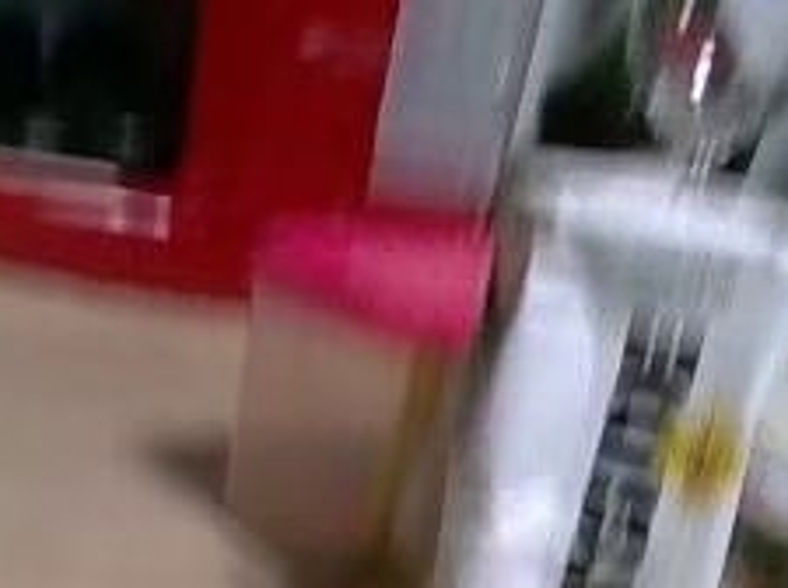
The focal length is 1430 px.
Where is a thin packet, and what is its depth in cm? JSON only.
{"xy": [656, 316], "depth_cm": 21.0}
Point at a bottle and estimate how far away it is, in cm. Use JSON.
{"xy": [586, 110], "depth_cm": 63.0}
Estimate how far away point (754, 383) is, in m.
0.212
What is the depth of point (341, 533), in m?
0.305
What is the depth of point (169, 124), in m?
0.508
